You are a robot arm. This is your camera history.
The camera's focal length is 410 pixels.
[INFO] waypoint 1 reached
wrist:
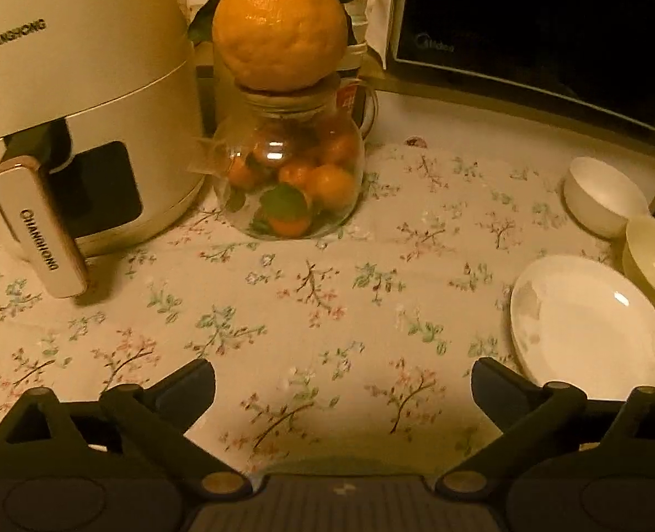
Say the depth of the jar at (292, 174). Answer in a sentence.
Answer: I'd estimate 33.6 centimeters.
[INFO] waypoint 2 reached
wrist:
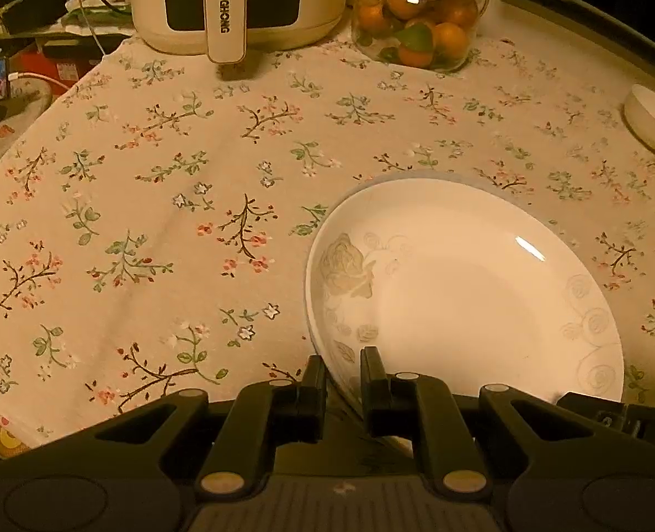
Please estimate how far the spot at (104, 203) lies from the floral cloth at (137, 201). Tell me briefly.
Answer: Around 2.6 centimeters.
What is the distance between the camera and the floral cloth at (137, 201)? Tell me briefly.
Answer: Roughly 25.7 centimeters.
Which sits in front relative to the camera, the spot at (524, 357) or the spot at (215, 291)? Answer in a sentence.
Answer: The spot at (524, 357) is closer.
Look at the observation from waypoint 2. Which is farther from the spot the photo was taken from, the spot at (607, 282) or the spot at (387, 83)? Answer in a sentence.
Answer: The spot at (387, 83) is the more distant one.
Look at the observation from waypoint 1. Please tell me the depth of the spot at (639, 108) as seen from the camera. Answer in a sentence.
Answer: It's about 34.3 centimeters away.
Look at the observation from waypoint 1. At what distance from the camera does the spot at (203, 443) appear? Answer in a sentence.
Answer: The spot at (203, 443) sits about 23.1 centimeters away.
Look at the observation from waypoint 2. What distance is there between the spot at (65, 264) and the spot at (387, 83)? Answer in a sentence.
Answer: It's about 31.0 centimeters.
